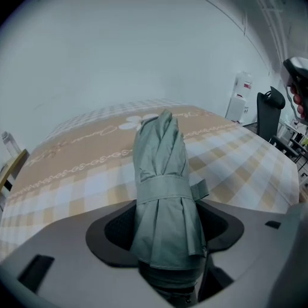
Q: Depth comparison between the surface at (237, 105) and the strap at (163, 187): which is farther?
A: surface at (237, 105)
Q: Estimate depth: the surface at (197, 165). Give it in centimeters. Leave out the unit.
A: 16.1
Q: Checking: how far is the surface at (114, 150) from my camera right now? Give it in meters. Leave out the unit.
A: 0.214
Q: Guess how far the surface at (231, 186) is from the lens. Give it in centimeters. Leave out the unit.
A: 11.5
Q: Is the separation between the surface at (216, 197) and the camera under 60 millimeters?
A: no
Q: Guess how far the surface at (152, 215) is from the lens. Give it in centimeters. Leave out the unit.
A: 7.6
